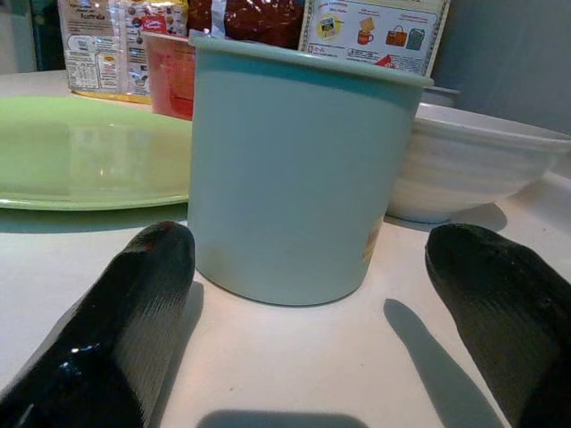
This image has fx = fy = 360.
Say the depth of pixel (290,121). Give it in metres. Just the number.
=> 0.101
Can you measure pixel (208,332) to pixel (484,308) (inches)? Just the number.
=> 3.0
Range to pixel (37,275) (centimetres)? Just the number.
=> 12.3
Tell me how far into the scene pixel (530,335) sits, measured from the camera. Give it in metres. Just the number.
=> 0.065
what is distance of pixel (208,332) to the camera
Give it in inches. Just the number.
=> 4.4
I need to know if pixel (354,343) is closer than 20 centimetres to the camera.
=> yes
